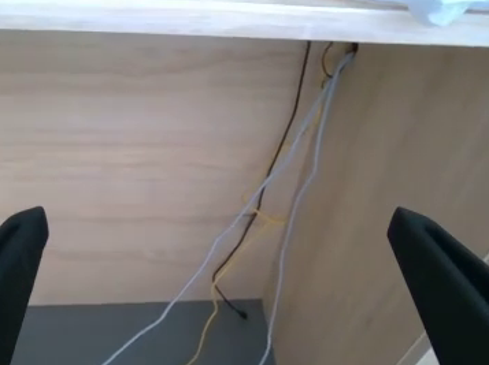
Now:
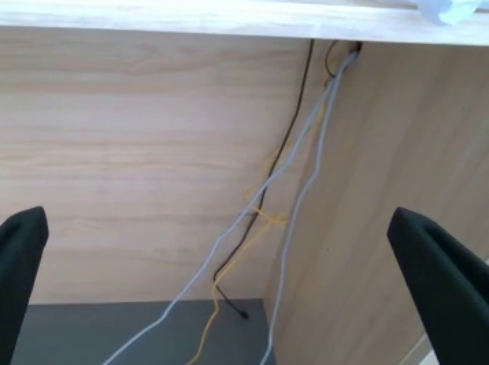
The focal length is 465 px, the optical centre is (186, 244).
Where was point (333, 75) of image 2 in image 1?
[330, 76]
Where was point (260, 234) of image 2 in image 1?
[259, 234]
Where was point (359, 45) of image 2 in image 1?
[355, 46]
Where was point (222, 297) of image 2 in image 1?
[221, 297]
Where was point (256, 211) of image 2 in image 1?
[255, 211]
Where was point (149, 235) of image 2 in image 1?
[148, 236]
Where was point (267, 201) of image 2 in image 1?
[265, 202]
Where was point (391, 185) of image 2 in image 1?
[388, 185]
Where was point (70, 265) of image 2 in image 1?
[69, 267]
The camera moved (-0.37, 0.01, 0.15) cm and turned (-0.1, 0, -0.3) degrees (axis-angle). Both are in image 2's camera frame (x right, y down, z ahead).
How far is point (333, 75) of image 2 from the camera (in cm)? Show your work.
In image 1: (330, 76)
Lens distortion: small
With the camera's turn undone = (330, 76) rotated by (0.1, 0, 0.3) degrees = (331, 76)
Shift in x = 331 − 333 = -2 px, too small to triangulate
Estimated depth ≈ 77.4 cm
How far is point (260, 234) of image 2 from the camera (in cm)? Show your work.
In image 1: (259, 234)
Lens distortion: small
With the camera's turn undone = (259, 234) rotated by (0.1, 0, 0.3) degrees = (259, 234)
Shift in x = 259 − 260 = -1 px, too small to triangulate
Estimated depth ≈ 108.7 cm
